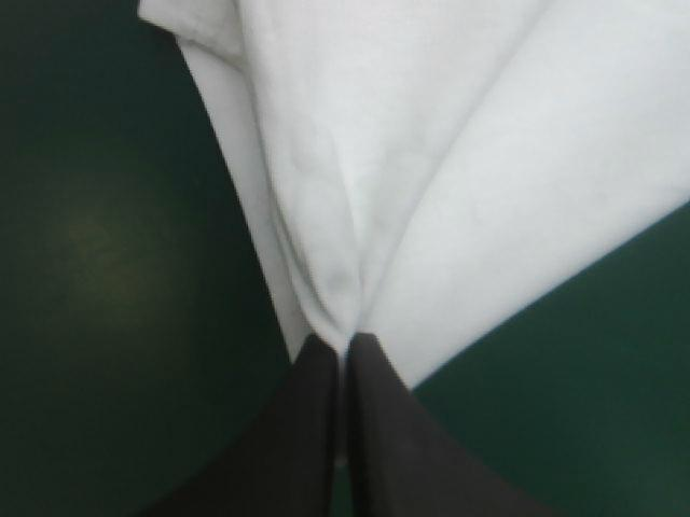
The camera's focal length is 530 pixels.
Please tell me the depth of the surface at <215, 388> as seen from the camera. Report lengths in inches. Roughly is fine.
around 7 in

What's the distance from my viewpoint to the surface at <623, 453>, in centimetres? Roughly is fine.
around 19 cm

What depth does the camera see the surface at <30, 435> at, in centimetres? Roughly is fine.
around 18 cm

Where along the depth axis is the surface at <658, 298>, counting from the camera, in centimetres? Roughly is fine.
around 17 cm

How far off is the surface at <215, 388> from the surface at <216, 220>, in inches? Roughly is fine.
around 2 in

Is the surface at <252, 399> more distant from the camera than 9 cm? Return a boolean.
true

